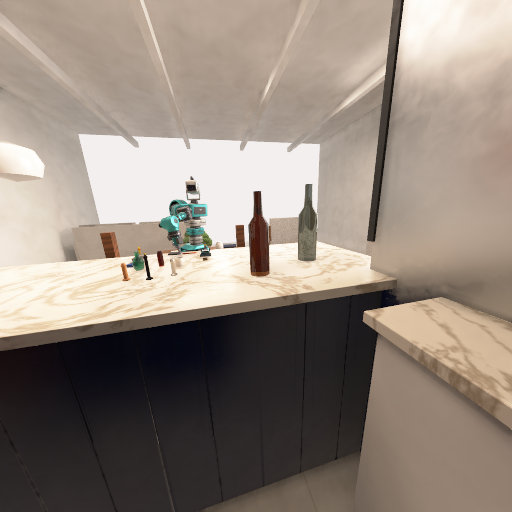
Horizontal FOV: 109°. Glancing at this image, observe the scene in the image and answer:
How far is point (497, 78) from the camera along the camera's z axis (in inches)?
15.15

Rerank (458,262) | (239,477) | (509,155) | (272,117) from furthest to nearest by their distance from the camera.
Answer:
(272,117) → (239,477) → (458,262) → (509,155)

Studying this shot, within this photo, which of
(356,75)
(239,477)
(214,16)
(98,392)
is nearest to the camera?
(98,392)

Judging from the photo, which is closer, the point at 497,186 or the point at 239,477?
the point at 497,186

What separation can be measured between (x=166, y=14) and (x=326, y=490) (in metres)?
4.09

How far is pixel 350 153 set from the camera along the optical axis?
496.0 cm

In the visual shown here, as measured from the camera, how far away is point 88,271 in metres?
0.87

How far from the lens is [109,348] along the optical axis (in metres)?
0.52

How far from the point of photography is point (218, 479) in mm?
735

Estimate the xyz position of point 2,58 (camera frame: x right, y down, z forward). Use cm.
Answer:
(-344.8, -268.6, 248.8)

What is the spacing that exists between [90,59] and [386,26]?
393.7 centimetres

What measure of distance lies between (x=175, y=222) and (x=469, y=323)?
45.50 inches

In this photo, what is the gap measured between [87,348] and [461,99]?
115.1cm

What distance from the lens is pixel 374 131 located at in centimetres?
420.0

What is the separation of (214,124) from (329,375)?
558.7 centimetres

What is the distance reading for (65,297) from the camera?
599 mm

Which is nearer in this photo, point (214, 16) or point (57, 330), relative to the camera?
point (57, 330)

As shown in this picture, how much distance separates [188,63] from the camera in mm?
2695

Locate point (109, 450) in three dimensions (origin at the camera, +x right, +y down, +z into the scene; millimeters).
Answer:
(-474, 629, 592)

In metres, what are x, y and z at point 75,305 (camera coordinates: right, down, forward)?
(-0.535, 0.147, 0.542)

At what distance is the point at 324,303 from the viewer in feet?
2.15

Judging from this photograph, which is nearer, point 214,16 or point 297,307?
point 297,307

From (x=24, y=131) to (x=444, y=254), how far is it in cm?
598.6
